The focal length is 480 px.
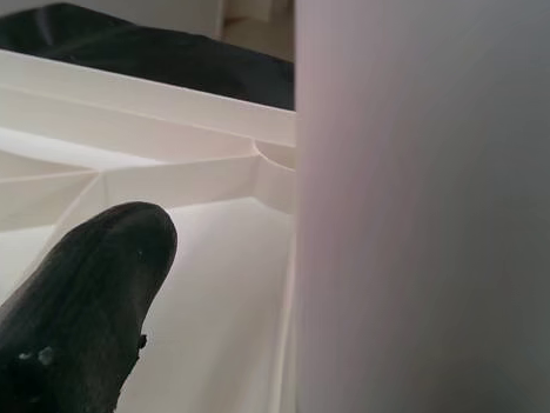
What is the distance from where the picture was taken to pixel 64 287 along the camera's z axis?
6.6 cm

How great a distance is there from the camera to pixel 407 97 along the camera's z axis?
0.087 m

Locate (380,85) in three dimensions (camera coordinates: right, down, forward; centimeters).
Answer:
(2.0, -2.3, 9.0)

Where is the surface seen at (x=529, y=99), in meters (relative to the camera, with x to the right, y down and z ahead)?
(0.040, -0.017, 0.073)

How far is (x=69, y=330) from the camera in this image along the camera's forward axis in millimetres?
62

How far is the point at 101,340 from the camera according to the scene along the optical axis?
0.222 feet

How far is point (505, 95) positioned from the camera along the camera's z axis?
74 mm

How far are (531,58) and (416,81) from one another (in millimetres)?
19

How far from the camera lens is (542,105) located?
7.3cm

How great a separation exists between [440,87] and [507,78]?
0.036 feet

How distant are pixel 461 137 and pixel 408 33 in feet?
0.067

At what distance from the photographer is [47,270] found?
7.1cm

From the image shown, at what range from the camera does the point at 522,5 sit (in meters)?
0.069

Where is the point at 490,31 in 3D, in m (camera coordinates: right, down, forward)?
(0.033, -0.027, 0.072)

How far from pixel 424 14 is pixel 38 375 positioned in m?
0.078

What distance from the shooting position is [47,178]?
214mm
